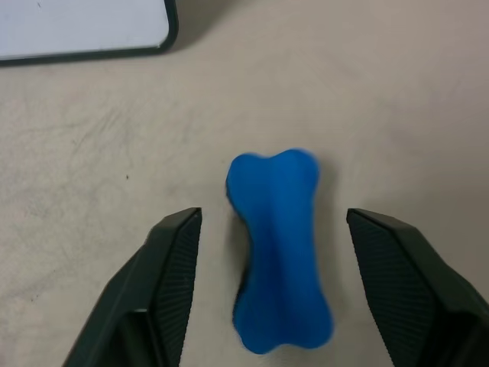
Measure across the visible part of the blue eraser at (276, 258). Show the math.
Physical size ≈ 6.4 cm
Edge pixels: (268, 157), (284, 343)
Size in pixels = √((284 − 268)² + (343 − 157)²) = 187 px
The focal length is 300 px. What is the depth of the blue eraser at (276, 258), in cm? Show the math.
Distance = focal length × physical size / size in pixels = 300 × 6.4 / 187 = 10.3 cm
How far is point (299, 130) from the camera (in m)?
0.138
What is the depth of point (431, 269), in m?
0.064
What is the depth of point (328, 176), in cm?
12.8
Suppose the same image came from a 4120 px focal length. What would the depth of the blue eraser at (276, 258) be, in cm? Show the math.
Distance = focal length × physical size / size in pixels = 4120 × 6.4 / 187 = 141.0 cm
